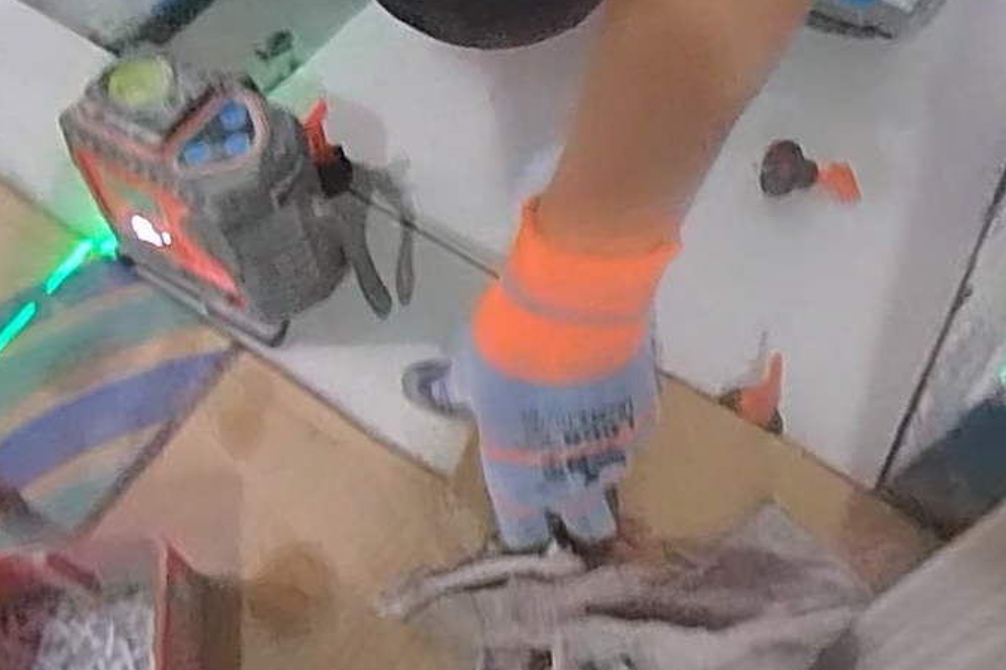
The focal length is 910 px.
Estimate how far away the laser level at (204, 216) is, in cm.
44.4
